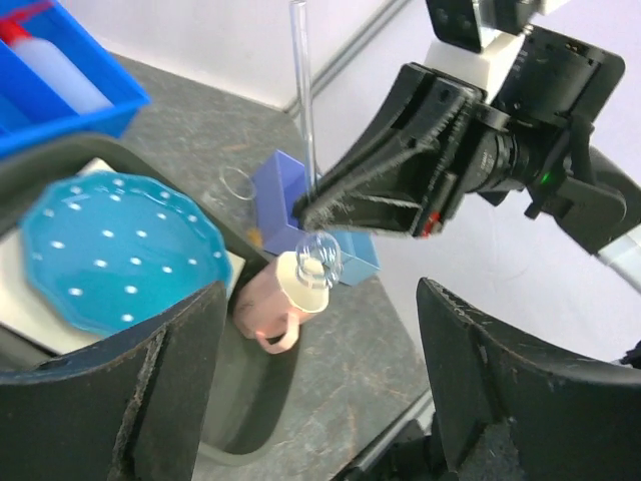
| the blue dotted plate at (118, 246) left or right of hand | left |
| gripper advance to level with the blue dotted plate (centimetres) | 16.5 |
